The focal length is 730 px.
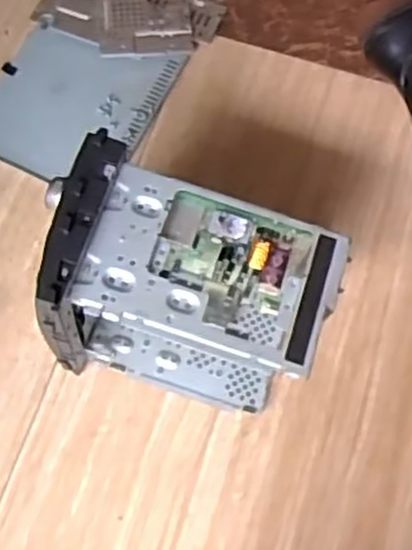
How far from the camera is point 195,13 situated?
2.354 feet

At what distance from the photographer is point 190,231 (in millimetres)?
477

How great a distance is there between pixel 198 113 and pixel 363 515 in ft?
1.244

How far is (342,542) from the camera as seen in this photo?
582 millimetres

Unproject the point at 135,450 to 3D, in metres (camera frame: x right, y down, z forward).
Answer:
(-0.058, 0.143, 0.612)

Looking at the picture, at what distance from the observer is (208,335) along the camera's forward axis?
44.1cm

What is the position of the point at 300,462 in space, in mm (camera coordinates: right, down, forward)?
(76, 150, 604)

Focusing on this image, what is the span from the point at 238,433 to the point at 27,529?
7.17 inches

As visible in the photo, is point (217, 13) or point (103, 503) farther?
point (217, 13)

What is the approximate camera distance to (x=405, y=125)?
0.672 meters

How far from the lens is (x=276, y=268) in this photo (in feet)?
1.621

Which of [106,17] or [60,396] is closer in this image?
[60,396]

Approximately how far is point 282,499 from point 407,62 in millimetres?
388

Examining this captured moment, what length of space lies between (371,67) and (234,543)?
1.467ft

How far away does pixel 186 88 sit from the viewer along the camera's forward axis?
0.696 metres

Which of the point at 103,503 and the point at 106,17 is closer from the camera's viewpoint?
the point at 103,503

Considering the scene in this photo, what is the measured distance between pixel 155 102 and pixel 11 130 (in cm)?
14.0

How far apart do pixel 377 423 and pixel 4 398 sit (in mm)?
310

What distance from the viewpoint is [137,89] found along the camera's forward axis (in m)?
0.698

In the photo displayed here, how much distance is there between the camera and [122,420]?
2.027 feet

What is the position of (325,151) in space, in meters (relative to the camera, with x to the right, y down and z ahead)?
(0.112, -0.116, 0.685)
